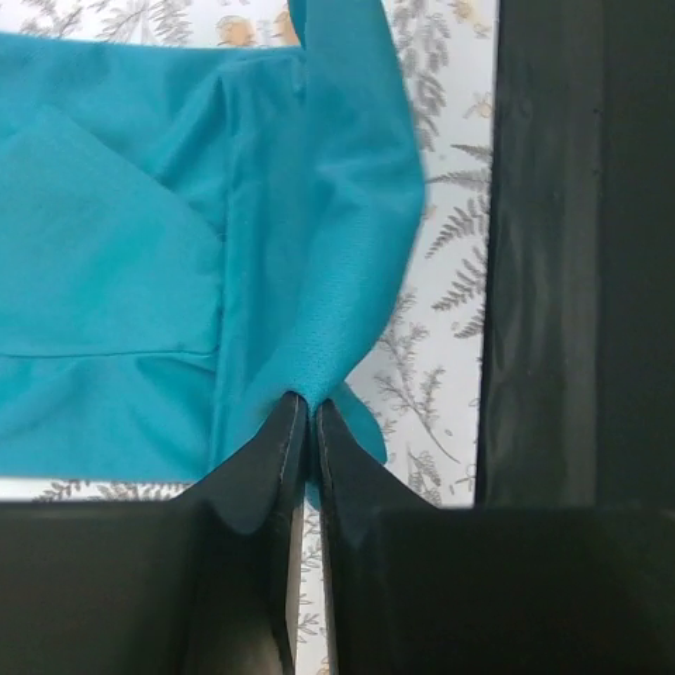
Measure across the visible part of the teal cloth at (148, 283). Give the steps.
Physical span ≈ 22.9 cm
Opposite edges: (148, 48), (148, 480)
Span in the image = 480 - 48 = 432 px
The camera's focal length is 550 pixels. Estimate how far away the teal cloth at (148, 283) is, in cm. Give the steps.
Distance = focal length × physical span / span in the image = 550 × 22.9 / 432 = 29.2 cm
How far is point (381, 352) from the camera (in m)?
0.296
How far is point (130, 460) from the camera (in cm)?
27.0
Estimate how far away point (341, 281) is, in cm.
15.0
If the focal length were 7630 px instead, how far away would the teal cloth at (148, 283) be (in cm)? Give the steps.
Distance = focal length × physical span / span in the image = 7630 × 22.9 / 432 = 404.5 cm
